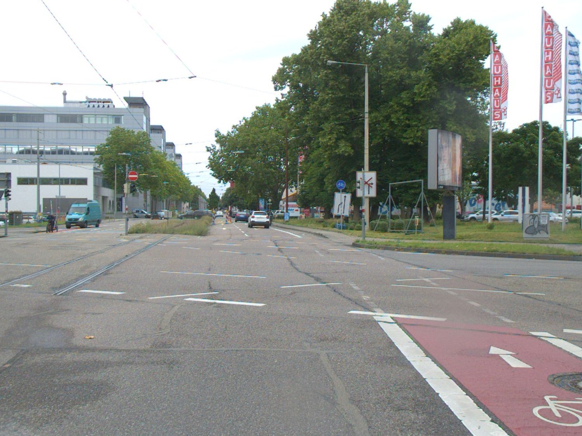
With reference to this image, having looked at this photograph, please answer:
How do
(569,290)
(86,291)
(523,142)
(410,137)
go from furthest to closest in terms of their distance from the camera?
(410,137), (523,142), (569,290), (86,291)

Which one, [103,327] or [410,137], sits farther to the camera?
[410,137]

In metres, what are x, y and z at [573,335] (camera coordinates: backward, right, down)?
(-8.11, 3.59, 1.43)

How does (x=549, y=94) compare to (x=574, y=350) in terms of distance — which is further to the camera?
(x=549, y=94)

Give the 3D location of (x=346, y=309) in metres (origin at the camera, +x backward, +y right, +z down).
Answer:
(-9.98, 0.87, 1.38)

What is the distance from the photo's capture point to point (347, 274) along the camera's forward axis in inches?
618

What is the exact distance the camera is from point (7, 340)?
7.41 meters

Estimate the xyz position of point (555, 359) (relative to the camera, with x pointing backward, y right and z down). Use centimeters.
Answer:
(-676, 281, 143)

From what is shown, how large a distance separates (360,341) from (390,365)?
111 cm

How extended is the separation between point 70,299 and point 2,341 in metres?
3.41

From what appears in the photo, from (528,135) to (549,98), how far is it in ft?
59.3

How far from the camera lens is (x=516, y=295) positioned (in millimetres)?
12258

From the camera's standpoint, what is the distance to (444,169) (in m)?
32.0

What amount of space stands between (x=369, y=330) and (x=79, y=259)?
47.5ft

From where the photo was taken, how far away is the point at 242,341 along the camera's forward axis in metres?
7.52

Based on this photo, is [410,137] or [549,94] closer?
[549,94]

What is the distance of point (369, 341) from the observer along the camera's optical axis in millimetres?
7636

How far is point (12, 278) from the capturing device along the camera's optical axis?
1442 cm

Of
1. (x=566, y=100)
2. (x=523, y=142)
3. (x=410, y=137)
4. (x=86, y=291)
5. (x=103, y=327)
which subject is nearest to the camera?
(x=103, y=327)

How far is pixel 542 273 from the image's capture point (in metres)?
16.0

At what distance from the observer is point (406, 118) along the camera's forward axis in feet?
185

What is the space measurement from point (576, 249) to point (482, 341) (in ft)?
67.3

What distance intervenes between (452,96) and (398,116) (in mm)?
4929
